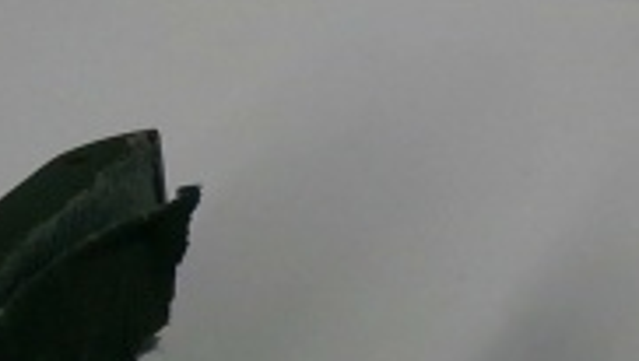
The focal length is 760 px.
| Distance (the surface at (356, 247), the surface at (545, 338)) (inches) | 2 |
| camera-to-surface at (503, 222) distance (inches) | 8 |
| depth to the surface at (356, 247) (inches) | 8 |
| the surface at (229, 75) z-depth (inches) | 9 |
